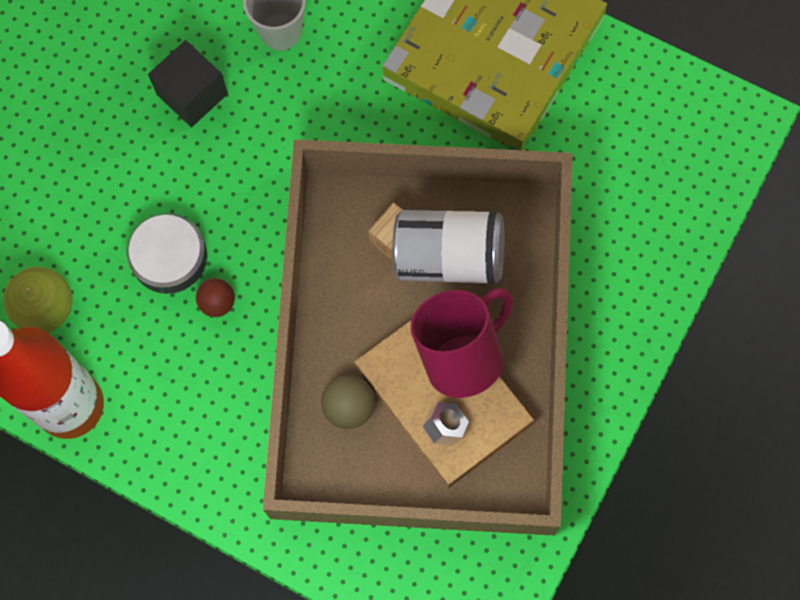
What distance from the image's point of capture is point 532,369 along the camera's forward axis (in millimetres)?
1643

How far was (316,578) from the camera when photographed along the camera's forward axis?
159.1 cm

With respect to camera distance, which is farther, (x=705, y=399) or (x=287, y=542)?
(x=705, y=399)

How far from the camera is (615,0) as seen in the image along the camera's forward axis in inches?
96.35

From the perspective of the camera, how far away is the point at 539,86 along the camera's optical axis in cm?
169.2

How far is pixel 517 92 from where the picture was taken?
66.55 inches

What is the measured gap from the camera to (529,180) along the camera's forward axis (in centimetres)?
169.1

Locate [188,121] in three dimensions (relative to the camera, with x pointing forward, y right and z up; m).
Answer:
(1.712, -0.238, 0.201)

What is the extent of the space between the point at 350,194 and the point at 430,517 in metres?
0.387

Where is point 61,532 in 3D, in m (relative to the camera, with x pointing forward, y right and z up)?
(2.235, -0.496, -0.341)

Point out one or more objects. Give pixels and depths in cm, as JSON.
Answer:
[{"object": "ball", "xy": [215, 297], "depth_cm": 163.2}, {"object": "can", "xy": [448, 246], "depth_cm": 156.0}]

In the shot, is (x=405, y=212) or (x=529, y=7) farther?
(x=529, y=7)

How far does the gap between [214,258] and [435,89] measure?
30.9 centimetres

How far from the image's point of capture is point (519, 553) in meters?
1.594

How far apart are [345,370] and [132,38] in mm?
468

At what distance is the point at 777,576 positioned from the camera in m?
2.197

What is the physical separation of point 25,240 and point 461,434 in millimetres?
538

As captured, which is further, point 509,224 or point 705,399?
point 705,399
